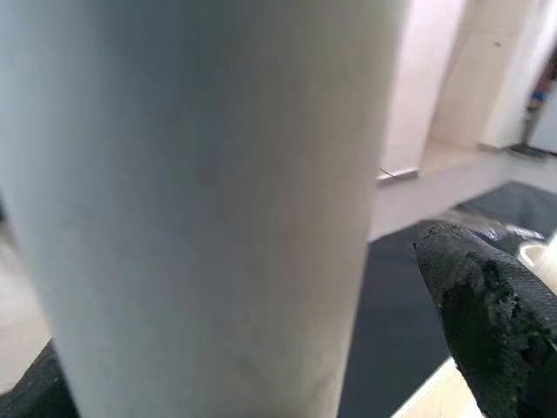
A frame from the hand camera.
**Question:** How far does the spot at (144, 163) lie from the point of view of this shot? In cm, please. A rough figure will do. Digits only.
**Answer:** 4

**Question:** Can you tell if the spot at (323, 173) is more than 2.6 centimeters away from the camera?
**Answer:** yes

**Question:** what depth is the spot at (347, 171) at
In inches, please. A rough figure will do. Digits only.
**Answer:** 2

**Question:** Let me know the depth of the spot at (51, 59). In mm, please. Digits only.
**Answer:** 39

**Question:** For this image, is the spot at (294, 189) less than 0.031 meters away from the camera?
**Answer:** no

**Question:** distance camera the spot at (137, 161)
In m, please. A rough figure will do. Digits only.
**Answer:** 0.04

